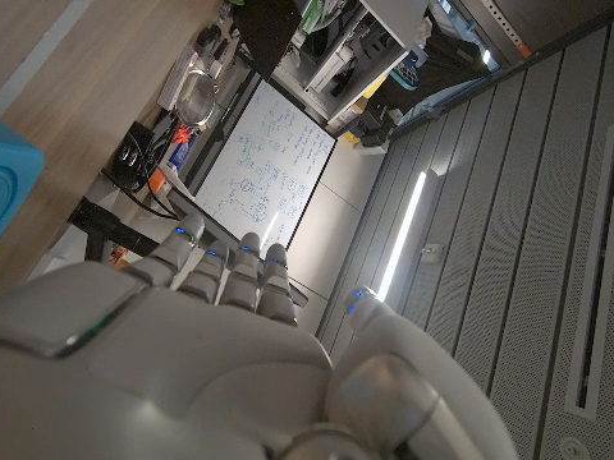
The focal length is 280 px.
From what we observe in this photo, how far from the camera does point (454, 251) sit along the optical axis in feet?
5.67

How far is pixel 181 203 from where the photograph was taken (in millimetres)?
558

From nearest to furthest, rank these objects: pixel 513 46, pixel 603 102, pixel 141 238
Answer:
1. pixel 141 238
2. pixel 603 102
3. pixel 513 46

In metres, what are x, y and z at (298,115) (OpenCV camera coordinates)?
(-0.071, -0.815, 2.208)

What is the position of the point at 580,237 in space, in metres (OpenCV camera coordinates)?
(1.153, 0.030, 1.267)

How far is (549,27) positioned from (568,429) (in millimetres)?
1964

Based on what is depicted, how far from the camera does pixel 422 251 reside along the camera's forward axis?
1.91m

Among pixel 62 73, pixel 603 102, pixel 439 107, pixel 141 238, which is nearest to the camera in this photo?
pixel 62 73

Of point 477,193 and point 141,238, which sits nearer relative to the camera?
point 141,238

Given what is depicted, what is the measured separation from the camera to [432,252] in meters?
1.85

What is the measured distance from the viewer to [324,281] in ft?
8.15

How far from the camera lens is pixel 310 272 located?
242.8cm

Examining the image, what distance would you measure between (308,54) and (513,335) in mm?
2122

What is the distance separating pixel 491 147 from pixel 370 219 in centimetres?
99.2

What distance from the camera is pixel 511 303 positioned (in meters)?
1.35

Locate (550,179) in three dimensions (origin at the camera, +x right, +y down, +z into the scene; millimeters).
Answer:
(1201, -229, 1478)

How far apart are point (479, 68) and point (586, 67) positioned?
54.8 cm

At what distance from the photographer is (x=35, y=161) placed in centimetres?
18.7

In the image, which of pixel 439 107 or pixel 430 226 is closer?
pixel 430 226

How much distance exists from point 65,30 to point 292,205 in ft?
6.37

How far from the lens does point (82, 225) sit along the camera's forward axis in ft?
1.53

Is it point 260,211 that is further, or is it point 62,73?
point 260,211

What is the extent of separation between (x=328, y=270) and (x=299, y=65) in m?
1.56
